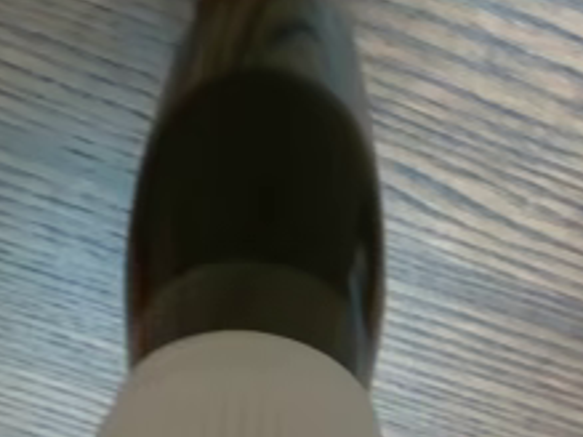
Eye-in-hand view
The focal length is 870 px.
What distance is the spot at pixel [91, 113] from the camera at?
About 0.170 metres

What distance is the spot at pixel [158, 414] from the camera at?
About 0.074 metres

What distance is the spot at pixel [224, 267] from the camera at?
About 0.092 metres

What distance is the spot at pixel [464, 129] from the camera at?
About 0.172 metres

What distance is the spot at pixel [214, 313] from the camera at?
About 0.086 metres

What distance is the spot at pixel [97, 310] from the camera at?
About 0.195 metres

